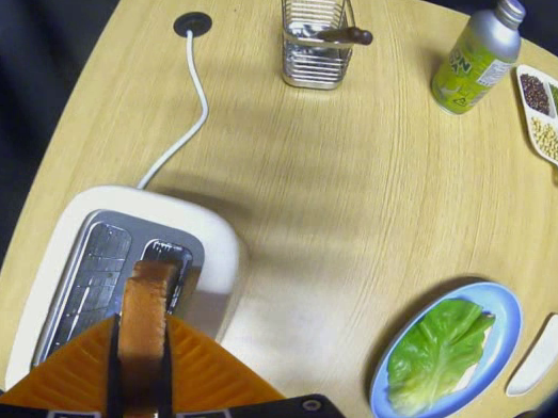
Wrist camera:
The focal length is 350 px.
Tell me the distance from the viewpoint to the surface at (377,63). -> Roughly 16.6 inches
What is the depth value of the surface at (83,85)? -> Roughly 16.7 inches
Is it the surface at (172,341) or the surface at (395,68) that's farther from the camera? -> The surface at (395,68)
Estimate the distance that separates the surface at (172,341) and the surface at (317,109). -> Roughly 14.2 inches
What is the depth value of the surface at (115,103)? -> Roughly 16.3 inches
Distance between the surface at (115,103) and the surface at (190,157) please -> Roughly 5.8 inches
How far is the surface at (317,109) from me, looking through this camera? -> Roughly 16.2 inches
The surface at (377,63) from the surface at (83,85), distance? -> Roughly 16.7 inches
